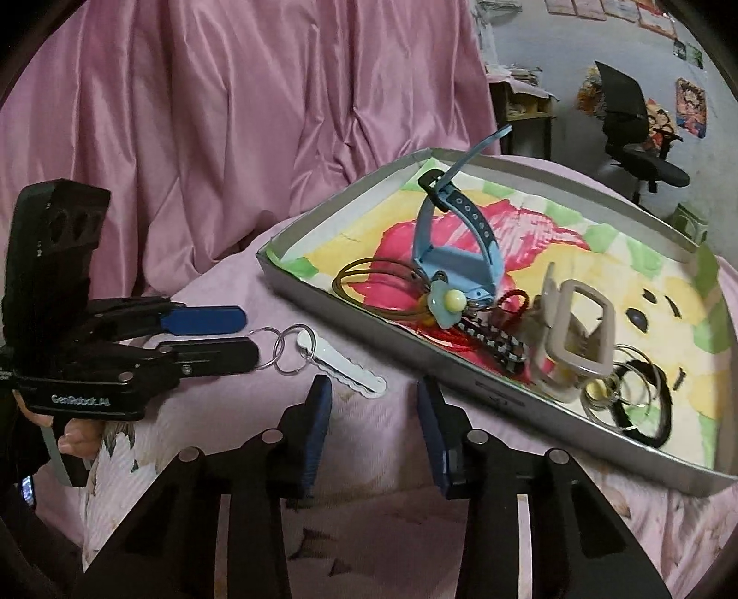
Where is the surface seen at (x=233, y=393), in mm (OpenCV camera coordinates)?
(-67, 40, 123)

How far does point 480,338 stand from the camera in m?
0.130

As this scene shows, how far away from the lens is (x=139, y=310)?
0.449ft

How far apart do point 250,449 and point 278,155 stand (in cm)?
43.5

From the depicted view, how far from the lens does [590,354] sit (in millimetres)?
102

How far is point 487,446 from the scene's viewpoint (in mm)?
71

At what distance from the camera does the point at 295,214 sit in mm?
441

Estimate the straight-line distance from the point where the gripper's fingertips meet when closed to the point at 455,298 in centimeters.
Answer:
5.8

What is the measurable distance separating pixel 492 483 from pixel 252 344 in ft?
0.404

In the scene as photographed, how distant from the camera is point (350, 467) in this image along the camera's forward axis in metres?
0.099

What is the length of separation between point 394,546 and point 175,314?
17.6 centimetres

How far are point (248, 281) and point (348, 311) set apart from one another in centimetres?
10.7

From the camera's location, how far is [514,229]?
0.689 ft

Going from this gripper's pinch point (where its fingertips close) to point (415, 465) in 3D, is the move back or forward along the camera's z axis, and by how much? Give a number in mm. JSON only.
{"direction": "back", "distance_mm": 30}

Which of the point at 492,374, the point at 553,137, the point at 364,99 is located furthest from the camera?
the point at 553,137

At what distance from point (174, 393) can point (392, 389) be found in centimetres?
11.3

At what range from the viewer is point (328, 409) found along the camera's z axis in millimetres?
108

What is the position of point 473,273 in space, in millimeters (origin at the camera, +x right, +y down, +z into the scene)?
(60, -22, 157)

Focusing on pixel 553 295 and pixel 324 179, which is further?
pixel 324 179

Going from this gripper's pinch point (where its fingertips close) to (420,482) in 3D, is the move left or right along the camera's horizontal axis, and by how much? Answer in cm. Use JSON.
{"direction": "right", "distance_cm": 1.8}

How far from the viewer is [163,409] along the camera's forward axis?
0.355 feet

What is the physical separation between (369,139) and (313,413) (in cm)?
74.5

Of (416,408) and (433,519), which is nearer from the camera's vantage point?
(433,519)

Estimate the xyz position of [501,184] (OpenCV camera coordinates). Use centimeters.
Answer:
(14.3, -13.9, 26.5)

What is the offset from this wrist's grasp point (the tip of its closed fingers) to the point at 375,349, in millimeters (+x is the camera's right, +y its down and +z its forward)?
(1, -16, 17)

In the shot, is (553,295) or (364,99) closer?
(553,295)

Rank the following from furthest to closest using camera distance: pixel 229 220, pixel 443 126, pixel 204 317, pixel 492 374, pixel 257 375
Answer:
pixel 443 126
pixel 229 220
pixel 204 317
pixel 257 375
pixel 492 374
